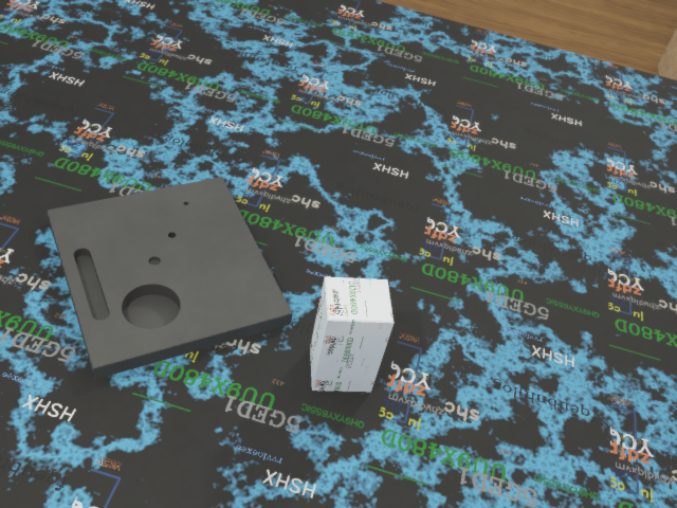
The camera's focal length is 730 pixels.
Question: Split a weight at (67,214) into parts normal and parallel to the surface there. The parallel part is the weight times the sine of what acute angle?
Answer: Around 0°.

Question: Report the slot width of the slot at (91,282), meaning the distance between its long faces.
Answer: Around 12 mm.

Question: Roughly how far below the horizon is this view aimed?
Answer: Around 46°.

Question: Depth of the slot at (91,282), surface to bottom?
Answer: Around 8 mm.

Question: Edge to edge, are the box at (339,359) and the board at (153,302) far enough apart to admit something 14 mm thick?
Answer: Yes.

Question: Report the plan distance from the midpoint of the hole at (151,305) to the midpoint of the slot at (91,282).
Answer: Around 47 mm.

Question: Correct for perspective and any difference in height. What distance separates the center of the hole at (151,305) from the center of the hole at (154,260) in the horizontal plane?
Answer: Around 42 mm.

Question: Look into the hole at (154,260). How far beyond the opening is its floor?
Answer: Around 3 mm.

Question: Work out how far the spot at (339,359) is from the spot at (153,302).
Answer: Around 149 mm.

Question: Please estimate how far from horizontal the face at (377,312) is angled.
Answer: Around 0°.

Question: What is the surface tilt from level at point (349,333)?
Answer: Around 90°.

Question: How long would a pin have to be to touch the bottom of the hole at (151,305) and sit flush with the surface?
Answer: Around 12 mm.

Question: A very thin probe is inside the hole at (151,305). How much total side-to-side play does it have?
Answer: Around 40 mm.

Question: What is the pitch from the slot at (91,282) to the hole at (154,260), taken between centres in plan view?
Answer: Around 48 mm.

